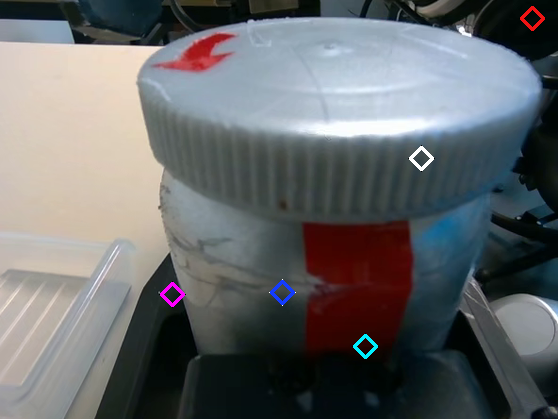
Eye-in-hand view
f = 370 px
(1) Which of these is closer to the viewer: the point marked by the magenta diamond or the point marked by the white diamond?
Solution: the point marked by the white diamond
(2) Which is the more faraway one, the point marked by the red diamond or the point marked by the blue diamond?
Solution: the point marked by the red diamond
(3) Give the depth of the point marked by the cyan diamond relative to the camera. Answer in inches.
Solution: approx. 2.5 inches
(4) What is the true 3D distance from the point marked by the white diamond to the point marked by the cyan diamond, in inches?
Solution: approx. 1.4 inches
